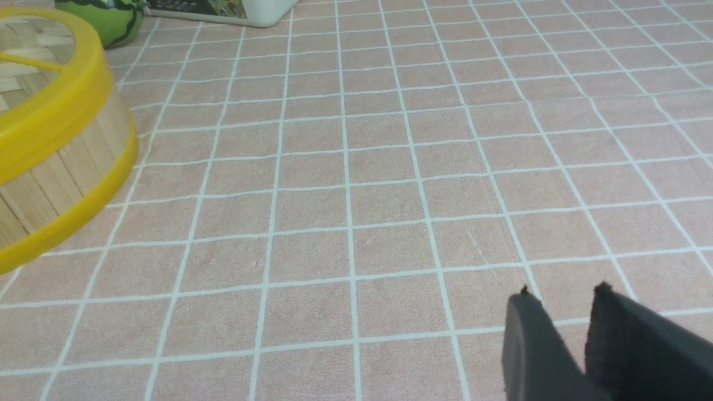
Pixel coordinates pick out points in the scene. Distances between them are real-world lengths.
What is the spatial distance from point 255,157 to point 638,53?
1.106ft

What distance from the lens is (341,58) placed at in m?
0.465

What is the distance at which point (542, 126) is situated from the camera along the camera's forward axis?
1.209 ft

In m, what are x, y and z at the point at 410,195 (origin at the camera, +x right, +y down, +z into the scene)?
(0.028, -0.009, 0.323)

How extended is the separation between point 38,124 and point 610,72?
41.0 centimetres

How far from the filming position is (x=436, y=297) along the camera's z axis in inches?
10.38

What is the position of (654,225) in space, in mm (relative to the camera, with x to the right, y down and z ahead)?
(165, 9, 292)

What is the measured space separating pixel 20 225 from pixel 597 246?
0.325 meters

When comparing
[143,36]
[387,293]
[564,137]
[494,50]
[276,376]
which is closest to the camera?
[276,376]

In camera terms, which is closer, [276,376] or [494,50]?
[276,376]

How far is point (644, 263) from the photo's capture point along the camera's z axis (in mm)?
272

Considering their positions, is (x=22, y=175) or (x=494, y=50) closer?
(x=22, y=175)

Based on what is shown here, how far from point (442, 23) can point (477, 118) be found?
173 mm

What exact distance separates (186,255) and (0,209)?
0.327ft

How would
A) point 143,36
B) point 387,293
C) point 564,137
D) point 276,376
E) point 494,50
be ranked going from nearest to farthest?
point 276,376 < point 387,293 < point 564,137 < point 494,50 < point 143,36

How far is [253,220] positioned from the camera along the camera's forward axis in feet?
1.030

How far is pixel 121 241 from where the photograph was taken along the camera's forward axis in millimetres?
306

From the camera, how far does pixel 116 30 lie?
48.4cm

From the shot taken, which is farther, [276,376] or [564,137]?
[564,137]

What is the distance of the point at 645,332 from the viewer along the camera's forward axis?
3.58 inches

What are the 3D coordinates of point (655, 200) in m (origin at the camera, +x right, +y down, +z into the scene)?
(0.174, -0.005, 0.306)

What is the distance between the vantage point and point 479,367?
0.234m

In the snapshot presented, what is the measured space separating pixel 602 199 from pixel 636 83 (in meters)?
0.151
